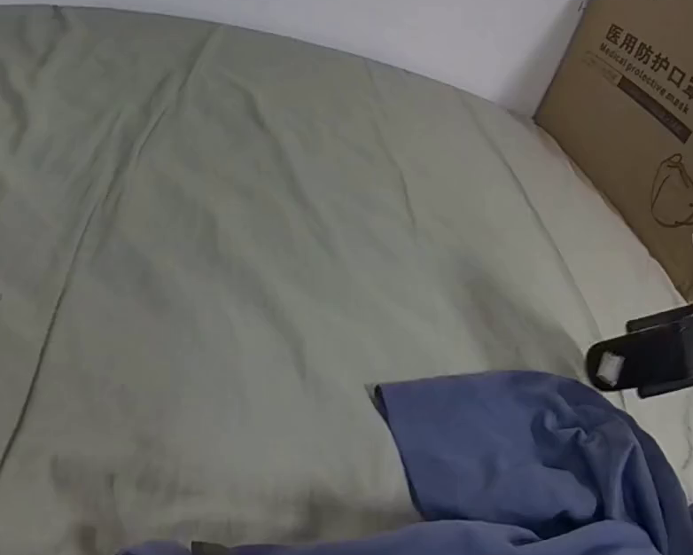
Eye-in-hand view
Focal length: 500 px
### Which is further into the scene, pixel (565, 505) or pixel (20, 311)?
Pixel (565, 505) is the more distant one.

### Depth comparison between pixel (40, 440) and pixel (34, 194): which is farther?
That's pixel (34, 194).

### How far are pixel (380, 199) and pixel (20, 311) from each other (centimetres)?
Around 35.8 cm.

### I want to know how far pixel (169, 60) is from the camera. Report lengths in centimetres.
I'd say 61.6 cm.

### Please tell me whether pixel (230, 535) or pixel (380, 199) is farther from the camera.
Pixel (380, 199) is the more distant one.

